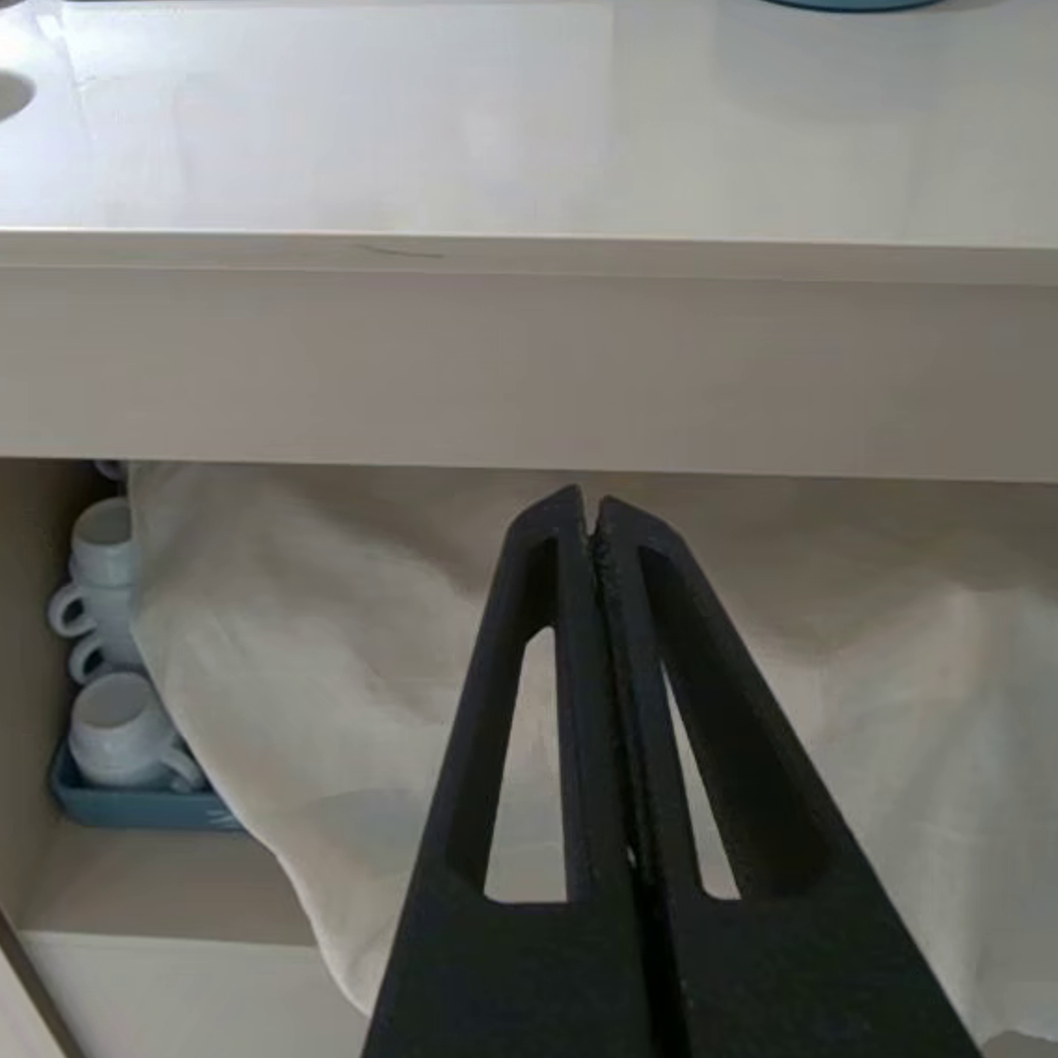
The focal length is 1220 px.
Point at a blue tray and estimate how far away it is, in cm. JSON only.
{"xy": [190, 811], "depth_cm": 83.3}
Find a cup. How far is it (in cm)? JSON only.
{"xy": [123, 732], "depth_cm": 81.7}
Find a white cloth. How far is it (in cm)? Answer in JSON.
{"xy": [1017, 639], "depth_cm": 69.3}
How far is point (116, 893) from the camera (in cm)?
81.2
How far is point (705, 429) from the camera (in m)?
0.48
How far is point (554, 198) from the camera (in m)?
0.45
